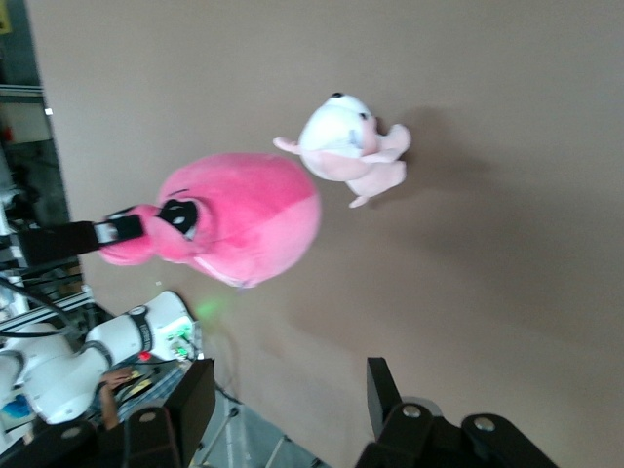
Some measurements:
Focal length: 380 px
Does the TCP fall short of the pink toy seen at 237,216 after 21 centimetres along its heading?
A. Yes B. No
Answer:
B
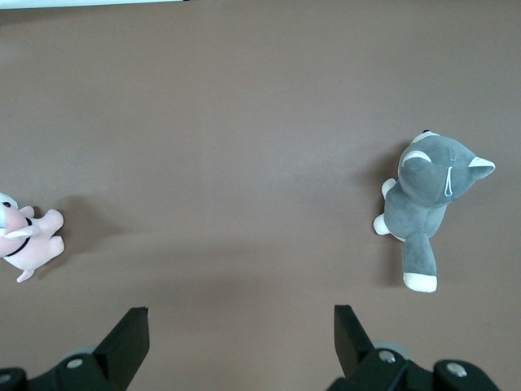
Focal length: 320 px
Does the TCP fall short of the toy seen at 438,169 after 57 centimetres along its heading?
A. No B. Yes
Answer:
A
